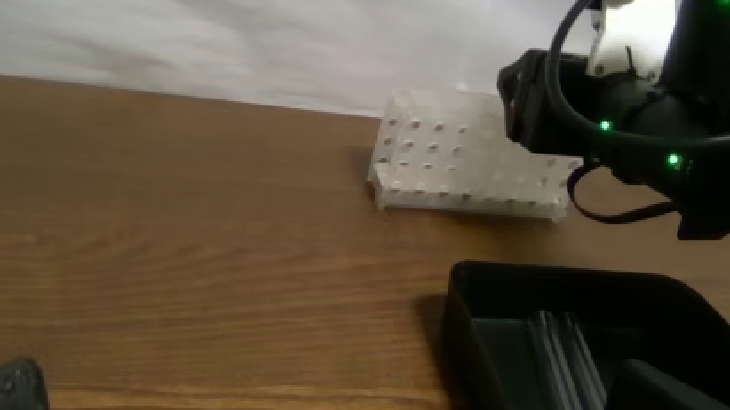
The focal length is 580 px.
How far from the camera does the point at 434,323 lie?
0.40m

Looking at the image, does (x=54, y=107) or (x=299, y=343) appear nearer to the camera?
(x=299, y=343)

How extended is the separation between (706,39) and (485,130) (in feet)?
0.66

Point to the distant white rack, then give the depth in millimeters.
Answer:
[468,164], 508 millimeters

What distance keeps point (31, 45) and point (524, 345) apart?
1.724 feet

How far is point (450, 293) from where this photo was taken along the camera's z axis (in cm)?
36.4

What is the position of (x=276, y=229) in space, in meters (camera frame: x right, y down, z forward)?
(-0.069, 0.019, 0.443)

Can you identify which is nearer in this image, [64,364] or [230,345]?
[64,364]

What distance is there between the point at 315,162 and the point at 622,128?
279 mm

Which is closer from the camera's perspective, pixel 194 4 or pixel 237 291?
pixel 237 291

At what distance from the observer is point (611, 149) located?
14.25 inches

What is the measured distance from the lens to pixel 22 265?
0.35 meters

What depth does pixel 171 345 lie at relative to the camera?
1.069 feet

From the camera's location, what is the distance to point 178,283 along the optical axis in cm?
36.9

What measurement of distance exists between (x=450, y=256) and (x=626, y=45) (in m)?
0.20

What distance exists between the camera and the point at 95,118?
1.730 ft

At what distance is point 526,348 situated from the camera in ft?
1.29

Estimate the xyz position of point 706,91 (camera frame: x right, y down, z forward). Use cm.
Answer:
(17.9, -6.0, 31.4)
